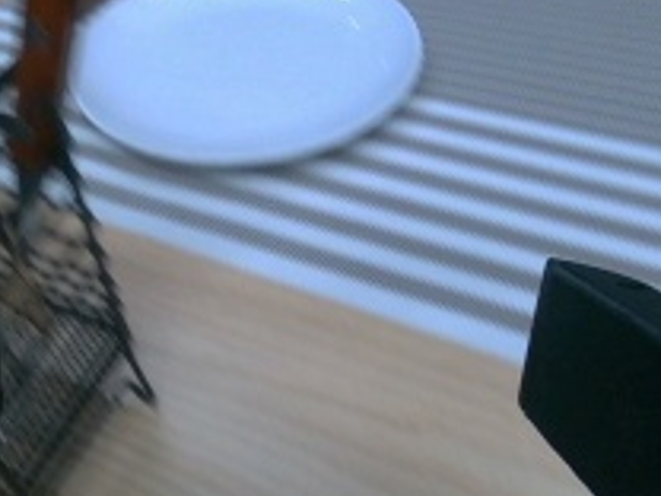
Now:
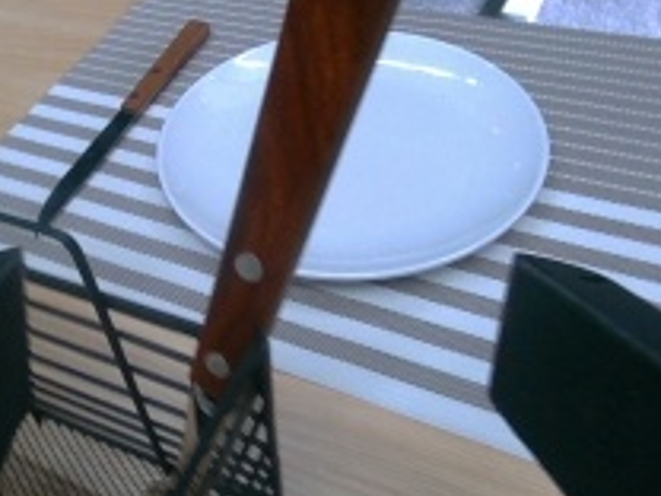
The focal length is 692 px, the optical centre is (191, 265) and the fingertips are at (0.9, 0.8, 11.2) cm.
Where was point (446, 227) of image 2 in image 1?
[317, 123]
